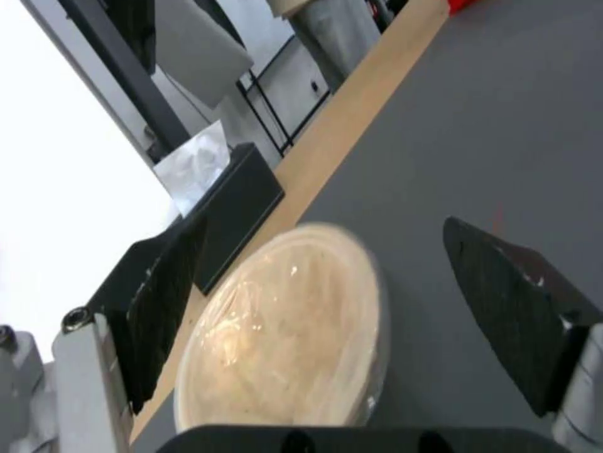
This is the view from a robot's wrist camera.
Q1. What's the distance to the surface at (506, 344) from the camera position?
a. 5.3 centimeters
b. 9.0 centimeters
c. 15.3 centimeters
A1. b. 9.0 centimeters

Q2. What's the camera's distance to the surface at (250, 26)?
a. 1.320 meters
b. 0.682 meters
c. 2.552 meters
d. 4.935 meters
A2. c. 2.552 meters

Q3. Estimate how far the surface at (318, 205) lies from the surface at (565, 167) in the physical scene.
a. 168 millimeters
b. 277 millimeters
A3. b. 277 millimeters

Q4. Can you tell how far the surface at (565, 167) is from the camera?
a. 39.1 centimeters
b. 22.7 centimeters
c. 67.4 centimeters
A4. b. 22.7 centimeters

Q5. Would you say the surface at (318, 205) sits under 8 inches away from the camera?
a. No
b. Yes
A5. a. No

